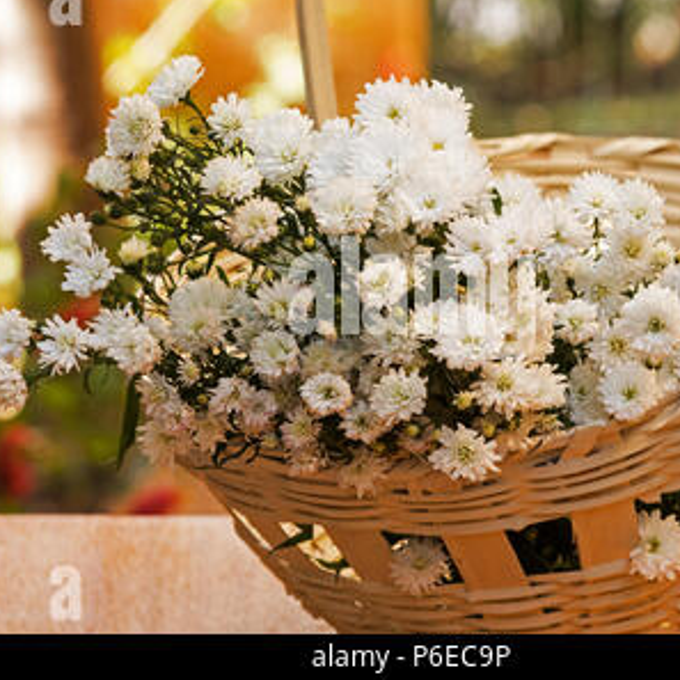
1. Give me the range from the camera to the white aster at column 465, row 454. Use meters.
Around 0.72 m.
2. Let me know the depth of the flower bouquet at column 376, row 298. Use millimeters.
Its depth is about 693 mm.
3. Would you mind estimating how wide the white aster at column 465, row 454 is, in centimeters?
2 cm
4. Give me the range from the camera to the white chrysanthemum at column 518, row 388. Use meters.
0.70 m, roughly.
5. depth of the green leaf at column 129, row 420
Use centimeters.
I'd say 81 cm.
